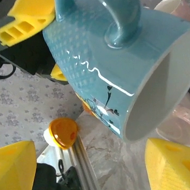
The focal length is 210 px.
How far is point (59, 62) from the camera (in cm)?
14.8
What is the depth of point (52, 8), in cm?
15.4
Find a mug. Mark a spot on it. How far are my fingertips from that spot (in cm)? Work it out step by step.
Where the fingertips would meet: at (90, 149), depth ~ 9.3 cm
Mug: at (119, 64), depth ~ 10.5 cm
Forward = object depth - fingertip depth = 10.5 - 9.3 = 1.2 cm
Right of the fingertips ~ 1.5 cm
Down from the fingertips ~ -3.8 cm
Distance = sqrt(forward**2 + right**2 + down**2) = sqrt(1.2**2 + 1.5**2 + (-3.8)**2) = 4.3 cm
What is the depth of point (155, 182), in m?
0.08
